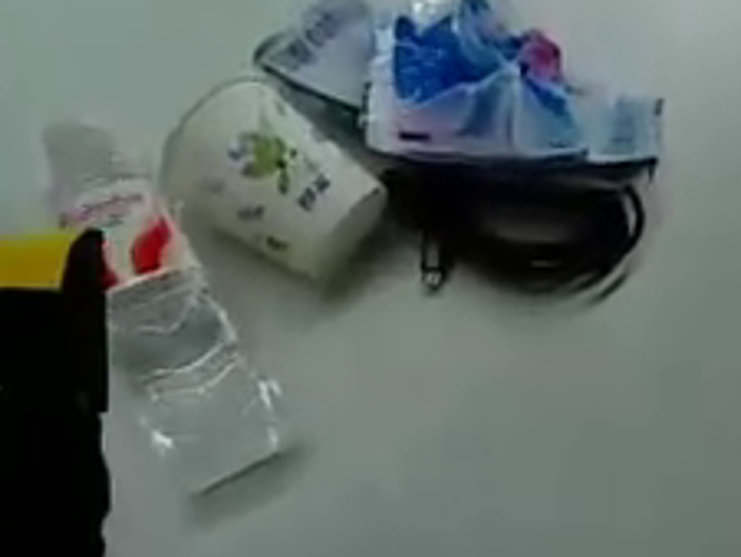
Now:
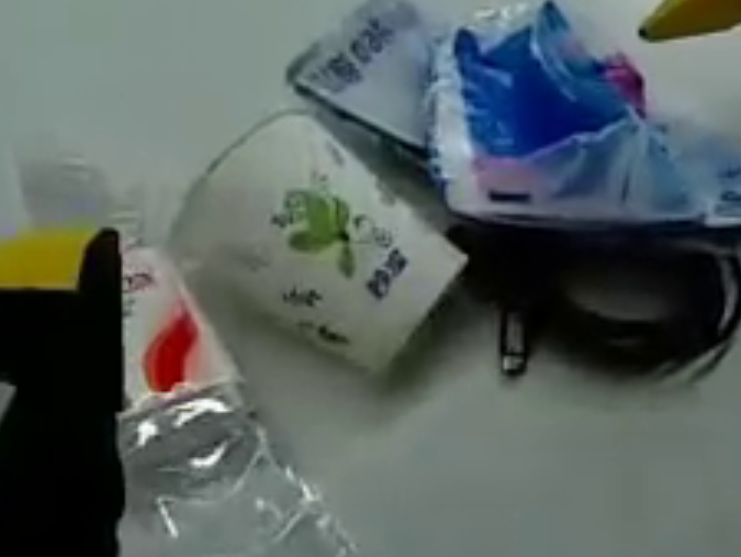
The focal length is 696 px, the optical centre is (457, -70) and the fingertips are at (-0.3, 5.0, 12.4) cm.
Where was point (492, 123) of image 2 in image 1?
[416, 88]
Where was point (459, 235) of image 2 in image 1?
[389, 175]
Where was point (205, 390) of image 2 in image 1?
[177, 277]
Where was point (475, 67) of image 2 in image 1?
[410, 46]
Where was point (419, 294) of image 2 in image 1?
[339, 207]
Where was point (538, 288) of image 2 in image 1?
[457, 219]
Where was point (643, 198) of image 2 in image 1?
[527, 138]
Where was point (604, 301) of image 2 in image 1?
[514, 228]
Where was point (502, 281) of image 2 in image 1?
[425, 213]
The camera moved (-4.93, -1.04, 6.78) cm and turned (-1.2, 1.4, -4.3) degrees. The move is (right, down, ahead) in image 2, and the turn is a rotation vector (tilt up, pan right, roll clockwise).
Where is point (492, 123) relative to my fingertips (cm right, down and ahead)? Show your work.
In image 1: (416, 88)
Lens distortion: small
With the camera's turn undone = (416, 88) rotated by (1.2, -1.4, 4.3) degrees = (388, 69)
Parallax in x = 388 − 492 = -104 px
Pixels from centre = 388 − 457 = -69 px
Depth = (focal length × move right − pixels from centre × move ahead) ÷ parallax = (696 × (-4.93) − (-69) × 6.78) ÷ (-104) = (-3431.28 − (-467.82)) ÷ (-104) = -2963.46 ÷ (-104) = 28.5 cm
Right of the camera ≈ 1.5 cm
Down from the camera ≈ 8.1 cm
From the fingertips = (right, down, depth) − fingertips = (1.5, 8.1, 28.5) − (-0.3, 5.0, 12.4) = (1.8, 3.1, 16.1) cm
Between the fingers? no
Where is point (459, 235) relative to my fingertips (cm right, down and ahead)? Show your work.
In image 1: (389, 175)
Lens distortion: noticeable, but triangulation still works here
With the camera's turn undone = (389, 175) rotated by (1.2, -1.4, 4.3) degrees = (355, 153)
Parallax in x = 355 − 459 = -104 px
Pixels from centre = 355 − 457 = -102 px
Depth = (focal length × move right − pixels from centre × move ahead) ÷ parallax = (696 × (-4.93) − (-102) × 6.78) ÷ (-104) = (-3431.28 − (-691.56)) ÷ (-104) = -2739.72 ÷ (-104) = 26.3 cm
Right of the camera ≈ 0.1 cm
Down from the camera ≈ 12.4 cm
From the fingertips = (right, down, depth) − fingertips = (0.1, 12.4, 26.3) − (-0.3, 5.0, 12.4) = (0.4, 7.4, 13.9) cm
Between the fingers? no
